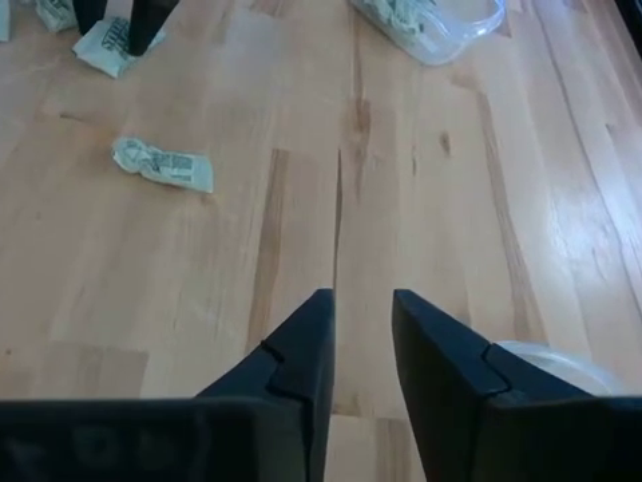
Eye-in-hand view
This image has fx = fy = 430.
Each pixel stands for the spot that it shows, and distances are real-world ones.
Q: How far off is the spot at pixel (x=229, y=366) from the spot at pixel (x=253, y=344)?
A: 15 millimetres
Q: closer to camera: the spot at pixel (x=389, y=364) or the spot at pixel (x=222, y=46)?
A: the spot at pixel (x=389, y=364)
Q: Quick check: how far is the spot at pixel (x=222, y=46) from the spot at pixel (x=377, y=335)?
A: 222 millimetres
Q: How far is the spot at pixel (x=558, y=261) to the spot at pixel (x=389, y=364)?
A: 156 millimetres
Q: how far past the spot at pixel (x=377, y=335) is the spot at pixel (x=558, y=261), depth-wise
A: 64 millimetres
